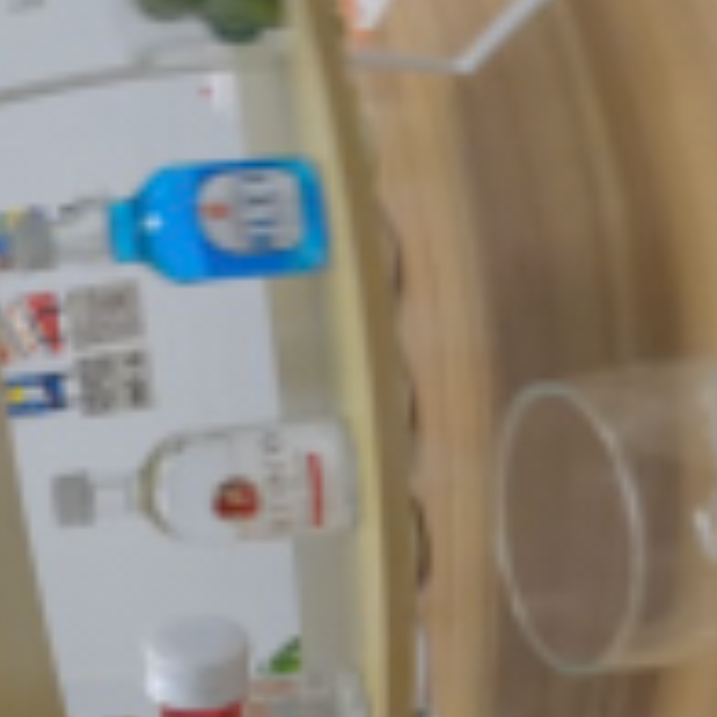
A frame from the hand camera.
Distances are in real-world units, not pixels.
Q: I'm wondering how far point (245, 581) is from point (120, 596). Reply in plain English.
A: The distance separating point (120, 596) and point (245, 581) is roughly 0.416 meters.
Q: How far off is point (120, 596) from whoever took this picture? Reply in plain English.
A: Point (120, 596) is at a depth of 1.858 meters.
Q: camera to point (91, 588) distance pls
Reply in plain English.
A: The distance between the camera and point (91, 588) comes out to 1.835 meters.
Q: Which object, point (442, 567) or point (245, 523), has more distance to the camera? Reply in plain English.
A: Depth comparison of point (442, 567) and point (245, 523): the farther is point (442, 567).
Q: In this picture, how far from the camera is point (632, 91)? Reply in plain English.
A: Point (632, 91) lies at roughly 0.256 meters from the camera.
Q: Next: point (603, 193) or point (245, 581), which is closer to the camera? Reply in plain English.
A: From the camera's viewpoint, the closer of point (603, 193) and point (245, 581) is point (603, 193).
